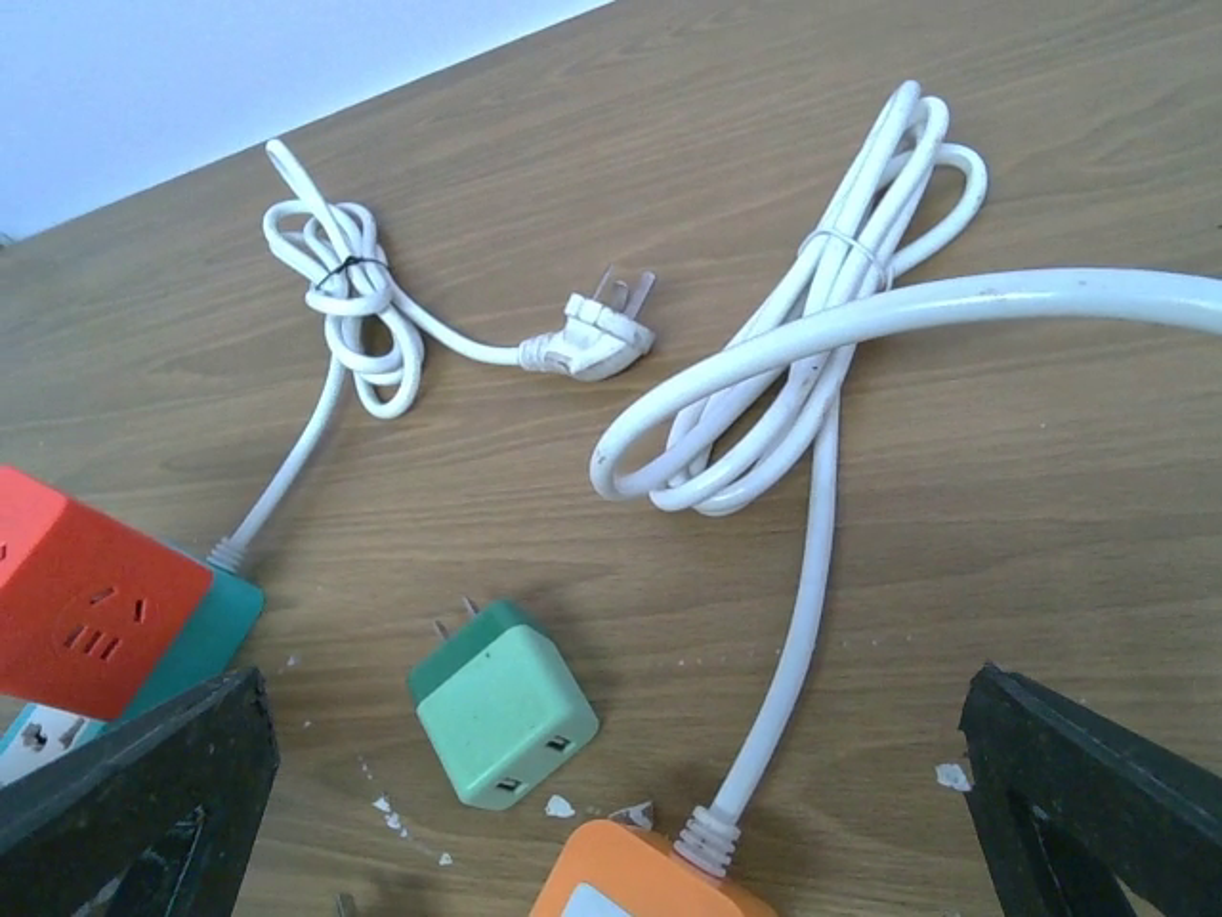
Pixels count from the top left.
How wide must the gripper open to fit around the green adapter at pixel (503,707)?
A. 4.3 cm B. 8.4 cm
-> A
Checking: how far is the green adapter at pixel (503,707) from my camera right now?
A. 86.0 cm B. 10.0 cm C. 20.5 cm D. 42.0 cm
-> C
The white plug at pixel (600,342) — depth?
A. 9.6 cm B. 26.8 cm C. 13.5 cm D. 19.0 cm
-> B
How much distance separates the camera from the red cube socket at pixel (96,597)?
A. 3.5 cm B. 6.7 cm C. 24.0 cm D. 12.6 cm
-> C
